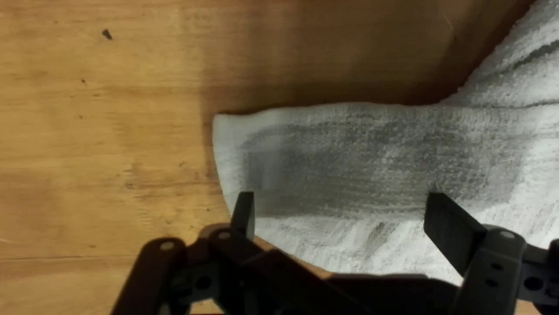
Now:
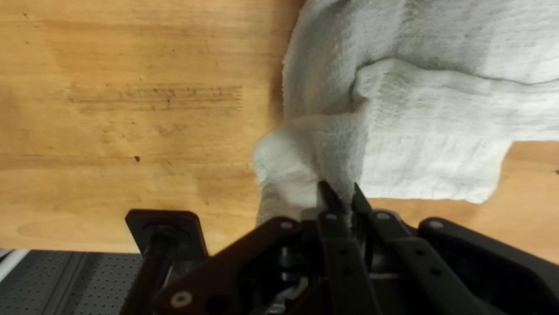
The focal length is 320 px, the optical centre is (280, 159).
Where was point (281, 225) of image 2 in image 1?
on the gripper
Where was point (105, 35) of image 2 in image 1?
[189, 101]
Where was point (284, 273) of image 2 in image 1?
on the gripper
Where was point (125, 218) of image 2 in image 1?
out of view
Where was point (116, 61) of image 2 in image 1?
[199, 133]
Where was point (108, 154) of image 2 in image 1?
hidden
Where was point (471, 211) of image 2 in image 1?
out of view
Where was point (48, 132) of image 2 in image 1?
[92, 227]
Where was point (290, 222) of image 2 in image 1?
on the gripper
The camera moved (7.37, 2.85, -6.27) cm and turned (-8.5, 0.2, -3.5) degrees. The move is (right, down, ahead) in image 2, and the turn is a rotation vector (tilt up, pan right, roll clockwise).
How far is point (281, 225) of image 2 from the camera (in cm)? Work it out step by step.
Match in image 1: it moves with the camera, so can't triangulate
Depth by eye ~ 11.9 cm
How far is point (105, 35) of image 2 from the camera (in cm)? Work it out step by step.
Match in image 1: (189, 101)
Lens distortion: small
Corrected for the turn = (189, 101) rotated by (8.5, -0.2, 3.5) degrees = (189, 44)
Parallax in x = 189 - 105 = 84 px
Pixels from centre = 189 - 280 = -91 px
Depth = (focal length * move right - pixels from centre * move ahead) / parallax = (320 * 7.37 - (-91) * (-6.27)) / 84 = (2358.4 - 570.57) / 84 = 1787.83 / 84 = 21.3 cm
